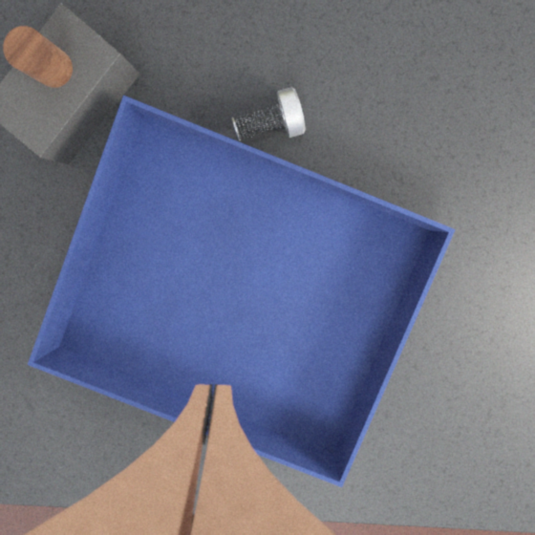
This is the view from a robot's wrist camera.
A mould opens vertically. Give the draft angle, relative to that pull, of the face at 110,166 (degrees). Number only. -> 0
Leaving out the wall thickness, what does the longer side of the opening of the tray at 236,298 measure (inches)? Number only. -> 10
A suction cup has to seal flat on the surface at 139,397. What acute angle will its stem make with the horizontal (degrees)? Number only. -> 1
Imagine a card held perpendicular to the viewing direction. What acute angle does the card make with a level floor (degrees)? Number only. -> 6
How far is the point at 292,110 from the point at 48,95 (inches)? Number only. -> 7
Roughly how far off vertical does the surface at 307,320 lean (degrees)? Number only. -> 90
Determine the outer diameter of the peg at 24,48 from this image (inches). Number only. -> 1
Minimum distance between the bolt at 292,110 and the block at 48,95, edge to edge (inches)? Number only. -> 4
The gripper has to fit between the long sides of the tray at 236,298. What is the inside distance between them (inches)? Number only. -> 9
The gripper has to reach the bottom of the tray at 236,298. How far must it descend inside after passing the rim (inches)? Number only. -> 2
